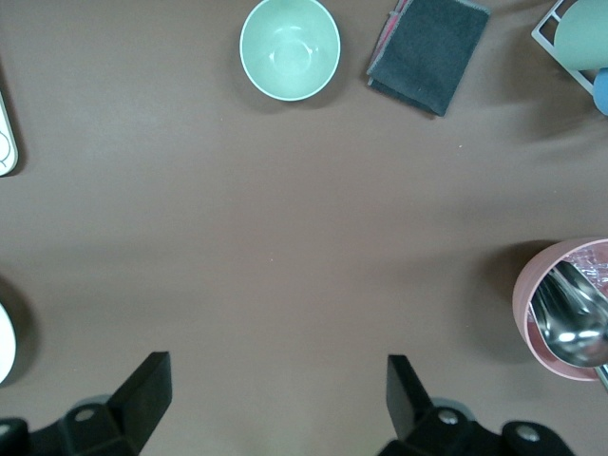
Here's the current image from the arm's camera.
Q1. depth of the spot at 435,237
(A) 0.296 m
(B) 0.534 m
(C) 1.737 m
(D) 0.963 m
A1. (B)

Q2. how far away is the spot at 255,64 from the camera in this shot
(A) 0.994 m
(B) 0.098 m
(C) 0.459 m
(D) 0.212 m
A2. (C)

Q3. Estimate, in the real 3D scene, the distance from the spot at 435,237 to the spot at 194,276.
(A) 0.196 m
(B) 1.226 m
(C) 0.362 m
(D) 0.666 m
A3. (C)

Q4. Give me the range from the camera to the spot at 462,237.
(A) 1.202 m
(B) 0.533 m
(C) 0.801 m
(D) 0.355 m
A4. (B)

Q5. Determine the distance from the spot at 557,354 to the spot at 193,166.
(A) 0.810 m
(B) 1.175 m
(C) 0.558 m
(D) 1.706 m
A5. (C)

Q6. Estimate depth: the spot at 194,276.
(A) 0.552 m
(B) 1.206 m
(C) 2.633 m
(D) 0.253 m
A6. (A)

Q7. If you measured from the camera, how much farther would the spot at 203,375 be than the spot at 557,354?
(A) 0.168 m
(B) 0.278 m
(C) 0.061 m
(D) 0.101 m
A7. (D)

